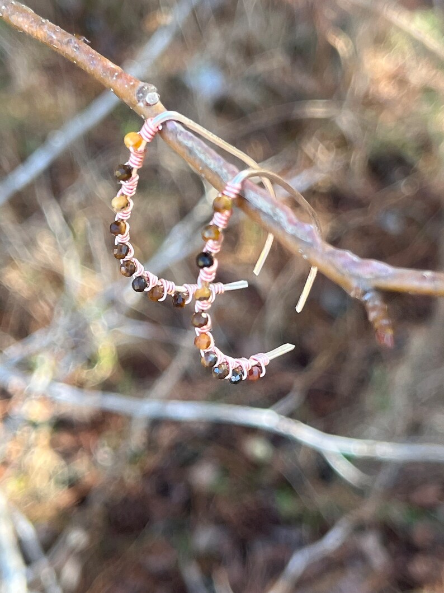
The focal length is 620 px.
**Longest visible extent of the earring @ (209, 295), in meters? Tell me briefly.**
The overall length of the earring @ (209, 295) works out to 0.025 meters.

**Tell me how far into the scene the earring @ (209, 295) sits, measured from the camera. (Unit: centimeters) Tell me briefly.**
From where the picture was taken, the earring @ (209, 295) is about 7.6 centimeters away.

